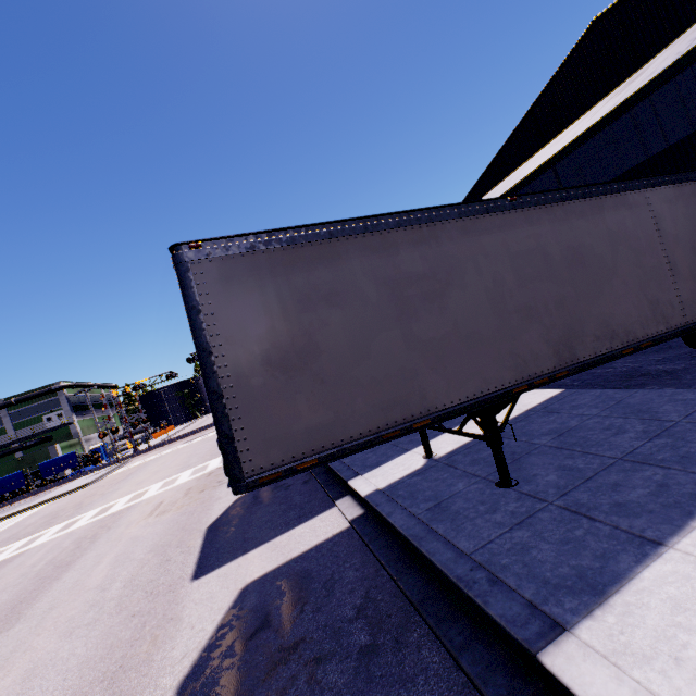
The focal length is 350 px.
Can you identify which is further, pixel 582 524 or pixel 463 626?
pixel 582 524

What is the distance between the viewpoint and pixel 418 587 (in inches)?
153

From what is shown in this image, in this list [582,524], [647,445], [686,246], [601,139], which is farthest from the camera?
[601,139]

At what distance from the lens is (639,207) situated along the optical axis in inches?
238

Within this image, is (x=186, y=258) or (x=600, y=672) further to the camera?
(x=186, y=258)

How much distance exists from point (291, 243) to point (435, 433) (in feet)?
19.6

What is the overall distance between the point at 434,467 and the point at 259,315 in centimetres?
440

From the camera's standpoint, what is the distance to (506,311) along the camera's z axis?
501cm

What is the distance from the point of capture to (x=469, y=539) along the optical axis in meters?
4.06

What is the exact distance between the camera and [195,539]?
801 cm

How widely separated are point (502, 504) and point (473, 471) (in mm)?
1192

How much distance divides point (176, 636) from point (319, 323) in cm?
469

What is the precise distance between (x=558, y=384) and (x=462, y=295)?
26.0 ft

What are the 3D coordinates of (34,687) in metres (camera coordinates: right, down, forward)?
(-4.31, 4.67, 4.78)

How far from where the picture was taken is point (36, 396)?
55.9m

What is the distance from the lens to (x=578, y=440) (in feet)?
17.8

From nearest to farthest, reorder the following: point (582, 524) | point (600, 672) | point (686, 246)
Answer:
1. point (600, 672)
2. point (582, 524)
3. point (686, 246)

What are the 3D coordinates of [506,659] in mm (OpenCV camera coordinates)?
(1263, 2487, 2777)

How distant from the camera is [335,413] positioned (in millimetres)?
4156

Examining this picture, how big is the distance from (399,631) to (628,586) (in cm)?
209

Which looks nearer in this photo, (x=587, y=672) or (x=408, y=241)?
(x=587, y=672)

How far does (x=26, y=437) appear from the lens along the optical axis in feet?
176

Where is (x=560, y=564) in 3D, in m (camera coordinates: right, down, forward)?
(1.98, 2.02, 3.24)
